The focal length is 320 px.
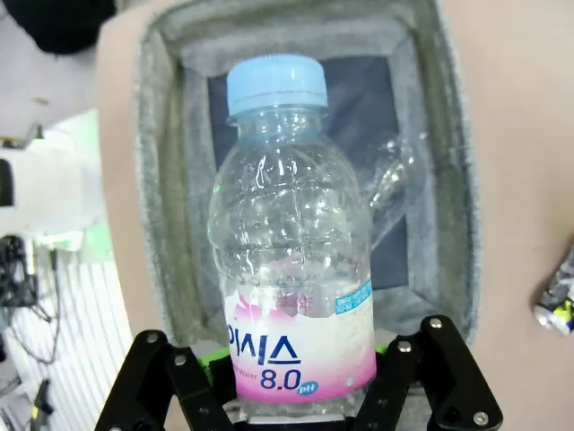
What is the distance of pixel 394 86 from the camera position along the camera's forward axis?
10.01 inches

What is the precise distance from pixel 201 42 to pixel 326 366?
27.8 centimetres

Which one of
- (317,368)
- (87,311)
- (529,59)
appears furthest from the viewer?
(87,311)

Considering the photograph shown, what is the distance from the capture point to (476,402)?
0.07 metres

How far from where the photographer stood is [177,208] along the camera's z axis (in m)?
0.27

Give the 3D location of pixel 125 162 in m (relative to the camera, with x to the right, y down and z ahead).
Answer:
(-0.161, -0.061, 0.301)

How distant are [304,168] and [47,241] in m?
0.47

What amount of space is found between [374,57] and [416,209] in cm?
13.9

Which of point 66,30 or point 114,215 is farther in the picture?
point 66,30

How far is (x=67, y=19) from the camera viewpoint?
94.0cm

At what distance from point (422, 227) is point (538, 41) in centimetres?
25.6

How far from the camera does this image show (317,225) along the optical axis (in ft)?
0.30

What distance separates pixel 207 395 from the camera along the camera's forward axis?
0.08 meters

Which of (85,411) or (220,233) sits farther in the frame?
(85,411)

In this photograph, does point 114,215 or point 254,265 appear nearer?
point 254,265

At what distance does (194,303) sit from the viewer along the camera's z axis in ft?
0.91

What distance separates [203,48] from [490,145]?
0.911 ft

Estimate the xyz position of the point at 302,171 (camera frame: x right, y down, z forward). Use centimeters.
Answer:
(0.5, -1.5, 9.4)

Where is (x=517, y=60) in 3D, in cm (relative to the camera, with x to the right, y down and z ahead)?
(23.7, -16.5, 24.3)

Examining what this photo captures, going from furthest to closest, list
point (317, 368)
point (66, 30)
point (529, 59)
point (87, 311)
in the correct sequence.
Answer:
1. point (66, 30)
2. point (87, 311)
3. point (529, 59)
4. point (317, 368)

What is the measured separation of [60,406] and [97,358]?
22.1cm

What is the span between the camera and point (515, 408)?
270mm

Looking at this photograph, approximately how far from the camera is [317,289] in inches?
3.51
